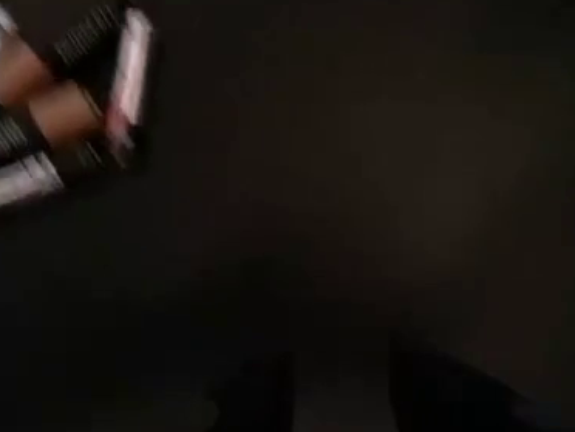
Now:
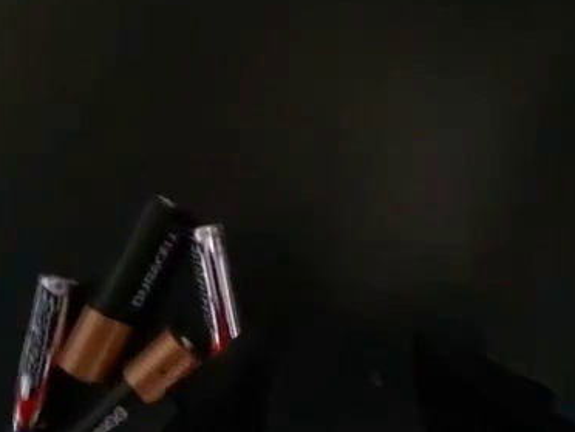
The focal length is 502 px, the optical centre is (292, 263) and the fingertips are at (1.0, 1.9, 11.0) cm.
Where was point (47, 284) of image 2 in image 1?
out of view
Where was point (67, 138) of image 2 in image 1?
out of view
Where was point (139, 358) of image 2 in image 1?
[48, 99]
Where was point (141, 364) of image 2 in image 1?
[49, 106]
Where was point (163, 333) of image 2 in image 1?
[70, 83]
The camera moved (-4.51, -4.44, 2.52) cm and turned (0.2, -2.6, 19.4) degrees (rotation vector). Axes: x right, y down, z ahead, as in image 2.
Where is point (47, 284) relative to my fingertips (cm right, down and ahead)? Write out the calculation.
In image 1: out of view, so can't triangulate
Depth ≈ 13.0 cm
Right of the camera = (x − centre x) × depth / focal length = (47 − 292) × 13.0 / 502 = -6.3 cm
Down from the camera = (y − centre y) × depth / focal length = (284 − 263) × 13.0 / 502 = 0.5 cm
From the fingertips = (right, down, depth) − fingertips = (-6.3, 0.5, 13.0) − (1.0, 1.9, 11.0) = (-7.3, -1.4, 2.0) cm
Between the fingers? no
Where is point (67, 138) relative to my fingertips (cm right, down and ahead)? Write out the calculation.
In image 1: out of view, so can't triangulate
Depth ≈ 14.2 cm
Right of the camera = (x − centre x) × depth / focal length = (67 − 292) × 14.2 / 502 = -6.4 cm
Down from the camera = (y − centre y) × depth / focal length = (138 − 263) × 14.2 / 502 = -3.5 cm
From the fingertips = (right, down, depth) − fingertips = (-6.4, -3.5, 14.2) − (1.0, 1.9, 11.0) = (-7.4, -5.4, 3.2) cm
Between the fingers? no
